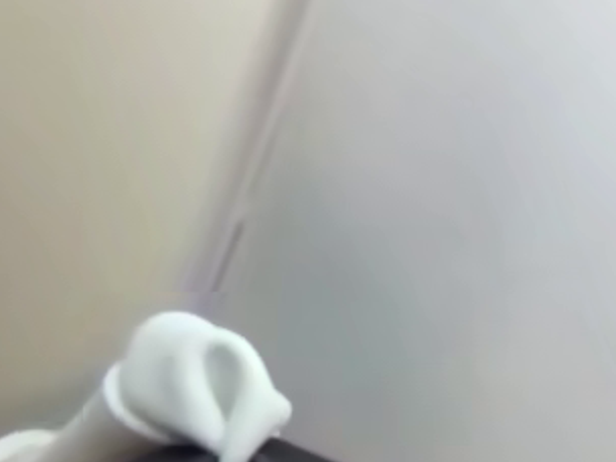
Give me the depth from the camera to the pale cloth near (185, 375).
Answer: The camera is 9.9 centimeters from the pale cloth near (185, 375).
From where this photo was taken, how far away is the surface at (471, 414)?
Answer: 54.4 centimeters from the camera.
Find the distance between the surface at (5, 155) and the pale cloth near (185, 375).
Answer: Estimated: 71.0 centimeters.
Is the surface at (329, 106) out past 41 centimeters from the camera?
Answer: Yes
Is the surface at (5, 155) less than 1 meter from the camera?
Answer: Yes
